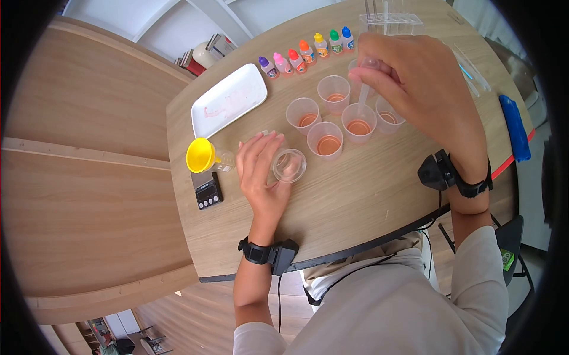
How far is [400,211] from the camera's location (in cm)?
25.8

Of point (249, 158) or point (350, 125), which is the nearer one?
point (249, 158)

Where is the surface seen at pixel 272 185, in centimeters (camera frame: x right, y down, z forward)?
(-0.7, 0.6, 25.5)

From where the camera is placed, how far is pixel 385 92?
0.105 m

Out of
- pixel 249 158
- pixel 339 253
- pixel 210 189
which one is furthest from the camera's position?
pixel 210 189

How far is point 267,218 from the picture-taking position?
0.875 ft

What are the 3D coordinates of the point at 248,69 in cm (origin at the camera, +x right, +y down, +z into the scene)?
(-6.8, -26.7, 36.7)

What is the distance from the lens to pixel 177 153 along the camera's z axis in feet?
1.536

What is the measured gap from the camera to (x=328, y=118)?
1.053ft

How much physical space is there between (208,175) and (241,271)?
0.219m

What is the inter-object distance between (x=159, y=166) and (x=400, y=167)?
0.785 metres

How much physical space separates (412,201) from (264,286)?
0.313 metres

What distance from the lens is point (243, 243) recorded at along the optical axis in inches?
11.63

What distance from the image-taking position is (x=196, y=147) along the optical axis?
1.003ft

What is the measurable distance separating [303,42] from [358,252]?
16.01 inches

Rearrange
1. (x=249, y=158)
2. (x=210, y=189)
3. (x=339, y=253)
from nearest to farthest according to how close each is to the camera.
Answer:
(x=249, y=158), (x=339, y=253), (x=210, y=189)

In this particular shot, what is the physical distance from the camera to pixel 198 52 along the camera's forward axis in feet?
3.487

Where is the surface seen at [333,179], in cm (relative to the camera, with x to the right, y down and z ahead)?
(9.7, -0.4, 31.0)

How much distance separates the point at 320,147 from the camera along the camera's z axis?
316 millimetres

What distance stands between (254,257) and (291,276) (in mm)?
760

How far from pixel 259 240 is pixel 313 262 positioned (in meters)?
0.113

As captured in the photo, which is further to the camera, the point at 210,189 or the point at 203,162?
the point at 210,189
